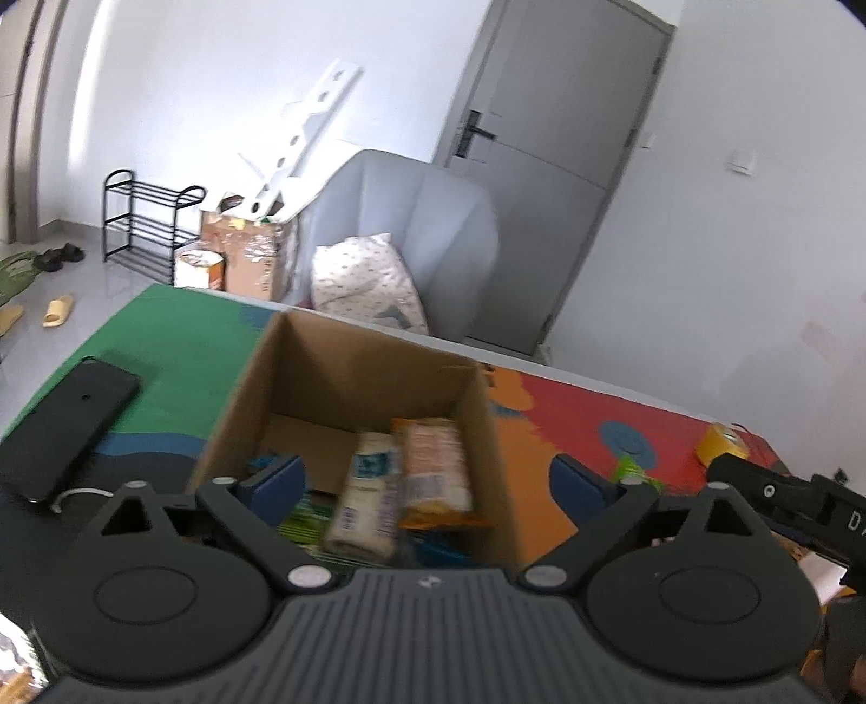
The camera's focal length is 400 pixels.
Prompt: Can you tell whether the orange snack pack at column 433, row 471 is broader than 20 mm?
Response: Yep.

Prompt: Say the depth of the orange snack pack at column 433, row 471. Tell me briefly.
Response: Approximately 232 mm.

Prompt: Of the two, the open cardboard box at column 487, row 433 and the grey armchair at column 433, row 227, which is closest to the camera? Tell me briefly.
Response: The open cardboard box, it seems.

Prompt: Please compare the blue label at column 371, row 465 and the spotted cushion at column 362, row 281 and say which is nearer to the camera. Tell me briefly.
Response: It looks like the blue label is nearer.

